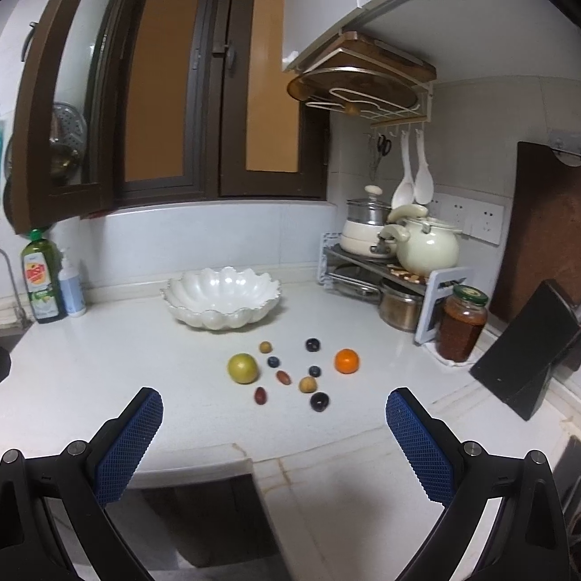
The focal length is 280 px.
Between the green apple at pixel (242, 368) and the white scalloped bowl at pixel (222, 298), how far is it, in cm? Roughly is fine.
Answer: It comes to 34 cm.
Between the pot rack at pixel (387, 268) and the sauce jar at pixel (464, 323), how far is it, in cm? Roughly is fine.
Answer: It comes to 24 cm.
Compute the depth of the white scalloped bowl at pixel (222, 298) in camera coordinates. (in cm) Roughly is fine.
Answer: It's about 72 cm away.
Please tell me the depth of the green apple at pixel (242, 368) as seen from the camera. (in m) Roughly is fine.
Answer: 0.42 m, roughly.
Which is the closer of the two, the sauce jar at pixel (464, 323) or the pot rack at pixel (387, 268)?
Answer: The sauce jar is nearer the lens.
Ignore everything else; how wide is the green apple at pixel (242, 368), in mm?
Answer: Probably around 48 mm.
